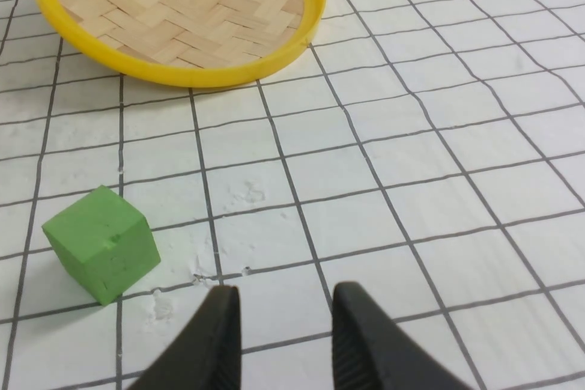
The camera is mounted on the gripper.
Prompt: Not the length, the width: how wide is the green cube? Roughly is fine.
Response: 5 cm

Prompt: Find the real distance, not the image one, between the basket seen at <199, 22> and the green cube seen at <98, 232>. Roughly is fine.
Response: 23 cm

